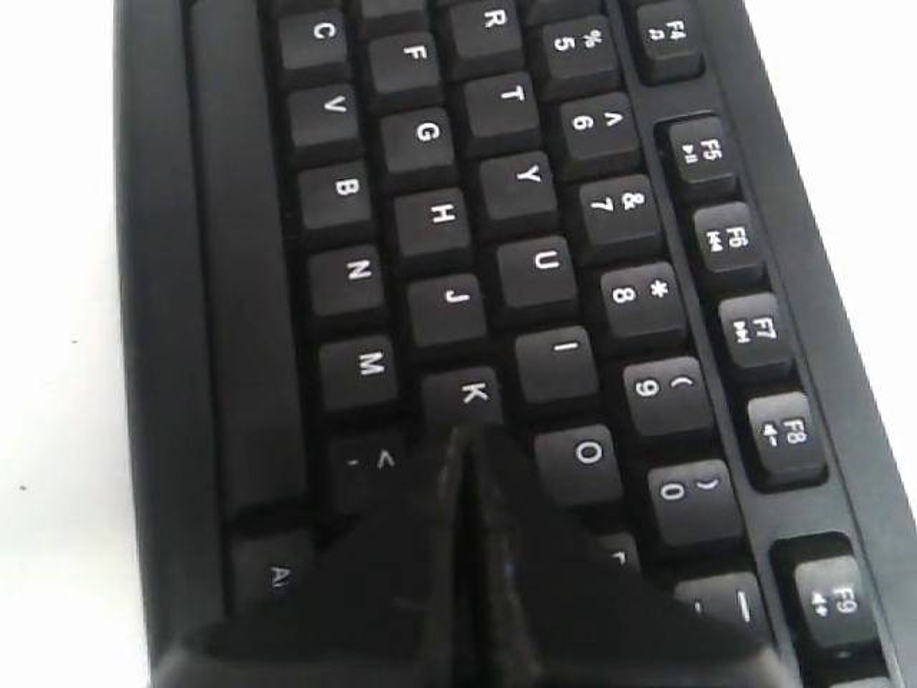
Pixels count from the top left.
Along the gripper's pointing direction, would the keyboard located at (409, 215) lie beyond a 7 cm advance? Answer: Nope
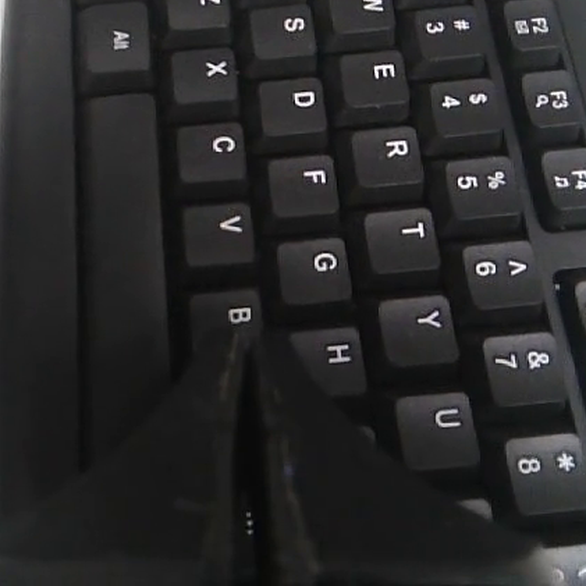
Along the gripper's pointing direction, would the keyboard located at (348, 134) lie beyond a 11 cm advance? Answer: Nope
